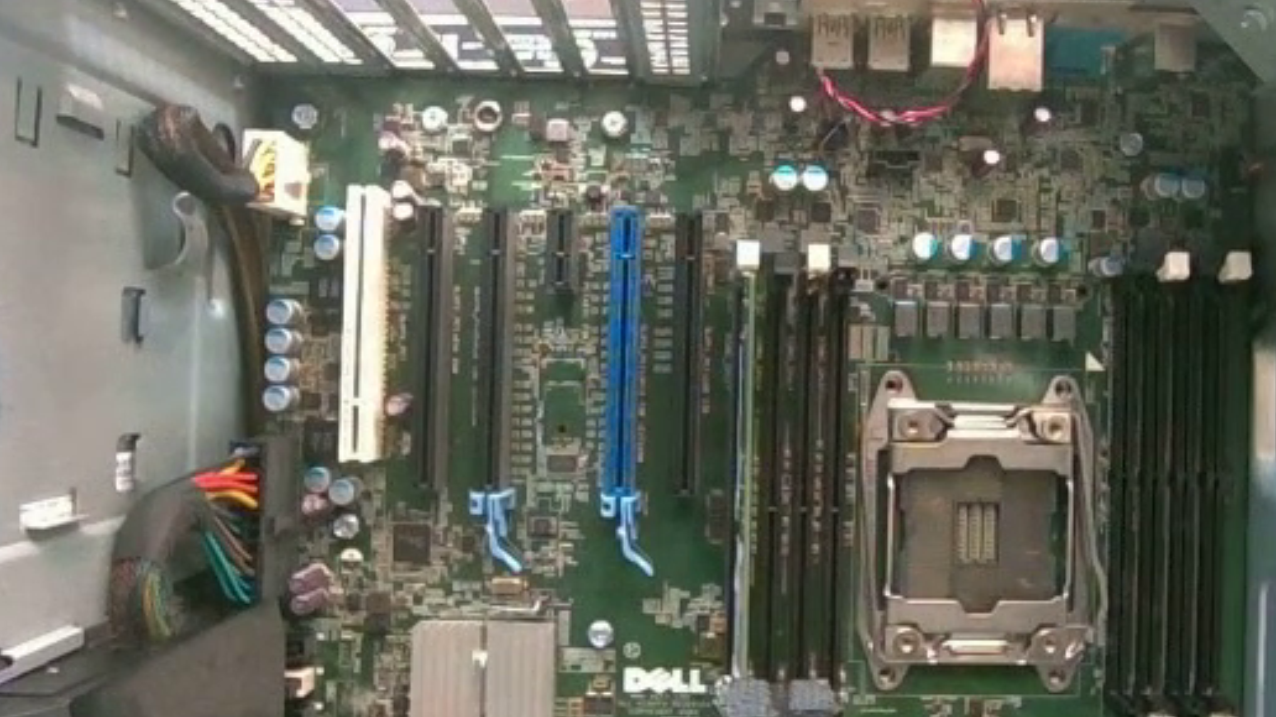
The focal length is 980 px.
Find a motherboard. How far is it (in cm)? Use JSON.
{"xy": [683, 394], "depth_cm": 31.8}
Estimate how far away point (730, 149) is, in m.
0.323
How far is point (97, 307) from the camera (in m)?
0.242
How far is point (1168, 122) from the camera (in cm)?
32.8
